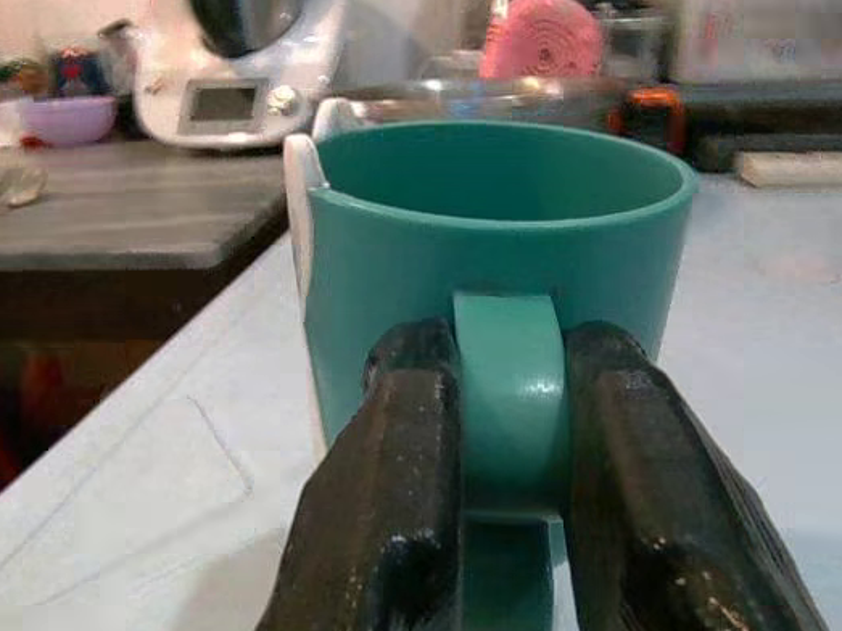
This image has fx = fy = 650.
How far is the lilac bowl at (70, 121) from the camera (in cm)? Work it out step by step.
Real size ≈ 7.1 cm
Endpoints: (70, 98), (70, 145)
Apparent size = 145 - 98 = 47 px
Distance = focal length × real size / apparent size = 650 × 7.1 / 47 = 98.2 cm
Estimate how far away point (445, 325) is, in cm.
9.2
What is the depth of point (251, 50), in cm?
87.9
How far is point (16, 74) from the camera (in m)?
1.073
